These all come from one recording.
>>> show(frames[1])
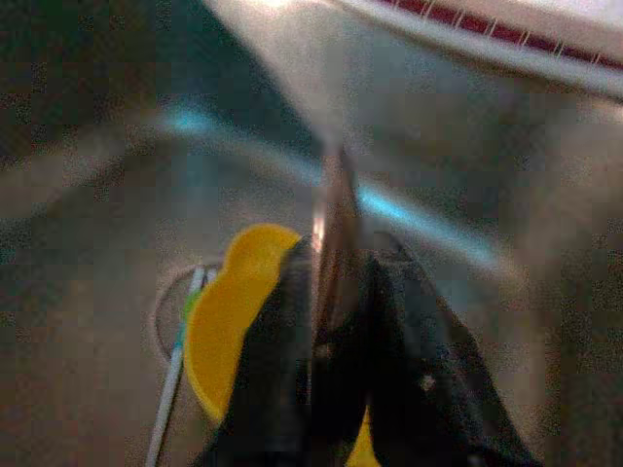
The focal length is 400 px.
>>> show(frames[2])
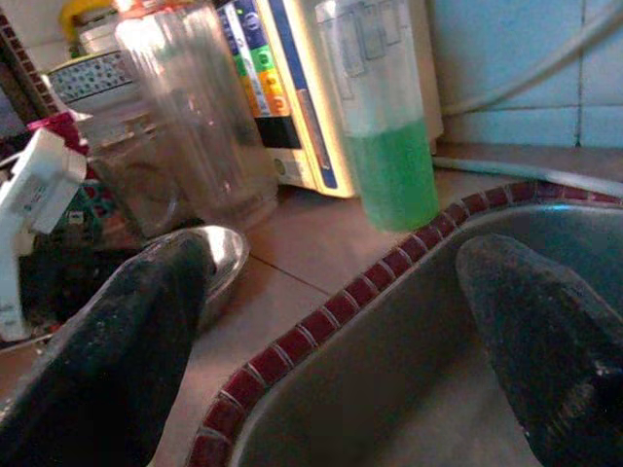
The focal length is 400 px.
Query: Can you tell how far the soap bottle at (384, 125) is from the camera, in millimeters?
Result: Roughly 276 millimeters.
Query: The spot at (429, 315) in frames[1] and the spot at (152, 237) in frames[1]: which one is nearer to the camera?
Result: The spot at (429, 315) in frames[1].
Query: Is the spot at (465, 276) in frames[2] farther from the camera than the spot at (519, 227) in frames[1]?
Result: No.
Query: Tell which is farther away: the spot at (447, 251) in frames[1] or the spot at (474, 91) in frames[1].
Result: The spot at (447, 251) in frames[1].
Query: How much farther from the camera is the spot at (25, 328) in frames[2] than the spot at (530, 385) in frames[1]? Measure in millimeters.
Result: 34 millimeters.
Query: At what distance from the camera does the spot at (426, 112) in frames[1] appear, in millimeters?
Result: Roughly 247 millimeters.
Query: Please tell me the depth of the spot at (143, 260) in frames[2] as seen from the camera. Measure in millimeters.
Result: Roughly 77 millimeters.
